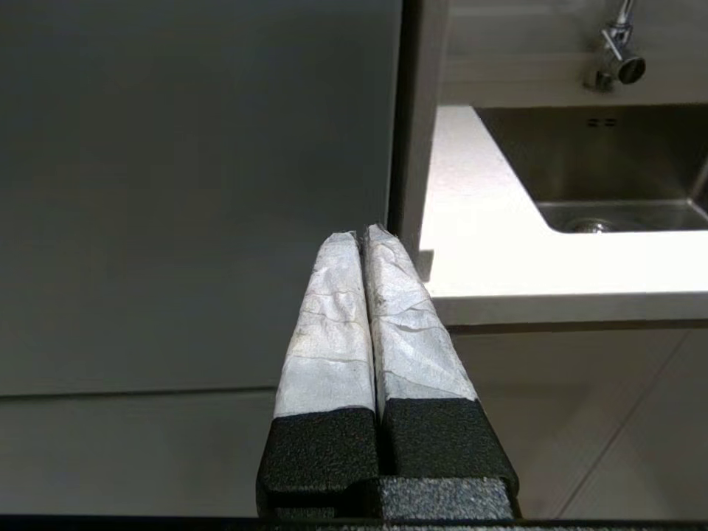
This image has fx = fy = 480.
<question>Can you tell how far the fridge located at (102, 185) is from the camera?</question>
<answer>10.8 inches.</answer>
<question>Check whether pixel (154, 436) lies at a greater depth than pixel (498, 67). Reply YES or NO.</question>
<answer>NO.</answer>
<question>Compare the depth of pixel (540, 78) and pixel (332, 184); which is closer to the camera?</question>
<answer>Pixel (332, 184).</answer>
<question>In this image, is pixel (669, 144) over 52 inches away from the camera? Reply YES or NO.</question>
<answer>NO.</answer>
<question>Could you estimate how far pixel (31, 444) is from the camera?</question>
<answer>16.9 inches.</answer>
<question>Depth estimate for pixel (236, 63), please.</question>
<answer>9.5 inches.</answer>
